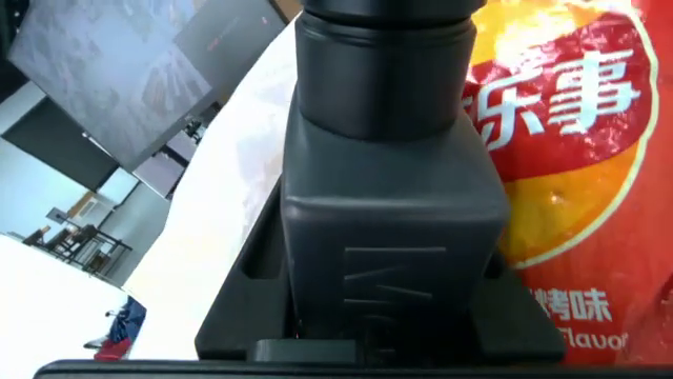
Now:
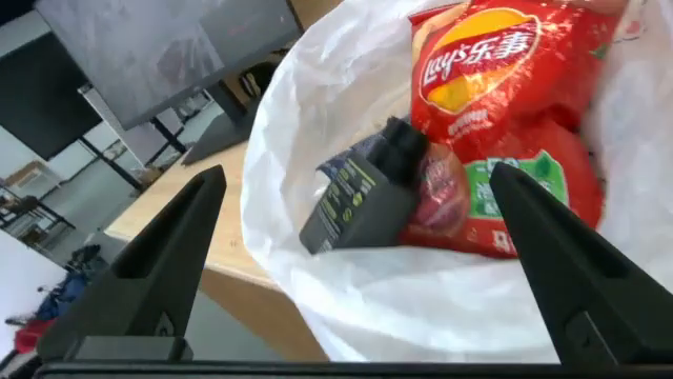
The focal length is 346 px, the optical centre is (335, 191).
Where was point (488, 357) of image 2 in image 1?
out of view
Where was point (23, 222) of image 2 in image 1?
[90, 248]
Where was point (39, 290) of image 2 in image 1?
[106, 314]
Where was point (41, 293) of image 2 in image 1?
[109, 317]
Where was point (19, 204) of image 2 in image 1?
[82, 233]
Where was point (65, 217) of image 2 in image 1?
[122, 240]
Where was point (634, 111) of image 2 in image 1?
out of view
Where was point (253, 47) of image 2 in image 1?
[239, 61]
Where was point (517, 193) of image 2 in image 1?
on the gripper
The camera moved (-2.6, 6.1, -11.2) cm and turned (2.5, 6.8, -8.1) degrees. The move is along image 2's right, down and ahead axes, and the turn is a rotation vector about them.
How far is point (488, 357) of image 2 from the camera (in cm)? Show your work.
Same point in image 1: out of view, so can't triangulate
Estimated depth ~ 14.6 cm
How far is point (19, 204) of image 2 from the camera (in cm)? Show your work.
Same point in image 1: (82, 233)
Lens distortion: small
With the camera's turn undone = (82, 233) rotated by (-2.5, -6.8, 8.1) degrees = (6, 210)
Shift in x = 6 - 19 = -13 px
Pixels from centre = 6 - 335 = -329 px
Depth = (focal length * move right - pixels from centre * move ahead) / shift = (346 * (-2.6) - (-329) * (-11.2)) / (-13) = (-899.6 - 3684.8) / (-13) = -4584.4 / (-13) = 352.6 cm
